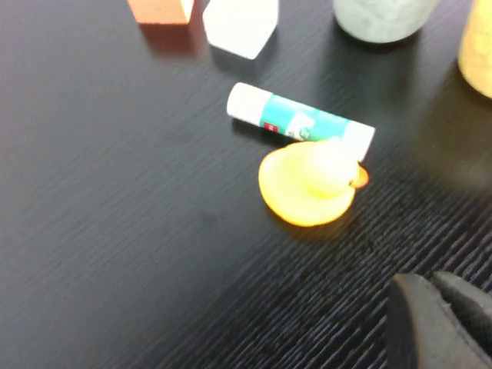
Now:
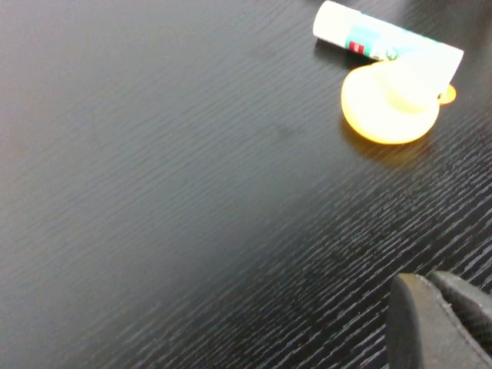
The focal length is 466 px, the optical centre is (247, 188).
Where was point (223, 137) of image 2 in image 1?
[144, 229]
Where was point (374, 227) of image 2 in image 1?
[304, 314]
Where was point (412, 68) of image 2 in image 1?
[322, 155]
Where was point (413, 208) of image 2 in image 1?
[339, 290]
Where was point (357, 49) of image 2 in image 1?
[271, 129]
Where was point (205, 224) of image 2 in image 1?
[130, 329]
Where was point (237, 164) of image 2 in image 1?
[161, 257]
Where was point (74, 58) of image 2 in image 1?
out of view
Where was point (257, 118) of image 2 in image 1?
[179, 204]
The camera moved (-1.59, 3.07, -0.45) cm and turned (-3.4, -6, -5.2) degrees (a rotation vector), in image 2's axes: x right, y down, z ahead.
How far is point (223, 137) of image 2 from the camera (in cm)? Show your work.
Match in image 1: (144, 229)
Lens distortion: small
With the camera's turn undone = (144, 229) rotated by (3.4, 6, 5.2) degrees = (192, 194)
Shift in y = 194 − 137 = 57 px
Pixels from centre = 194 − 188 = 6 px
Depth = (focal length × move down − pixels from centre × move ahead) / shift = (466 × 3.07 − 6 × (-0.45)) / 57 = (1430.62 − (-2.7)) / 57 = 1433.32 / 57 = 25.1 cm
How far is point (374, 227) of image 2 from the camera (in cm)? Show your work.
Match in image 1: (304, 314)
Lens distortion: small
With the camera's turn undone = (304, 314) rotated by (3.4, 6, 5.2) degrees = (343, 294)
Shift in y = 294 − 227 = 67 px
Pixels from centre = 294 − 188 = 106 px
Depth = (focal length × move down − pixels from centre × move ahead) / shift = (466 × 3.07 − 106 × (-0.45)) / 67 = (1430.62 − (-47.7)) / 67 = 1478.32 / 67 = 22.1 cm
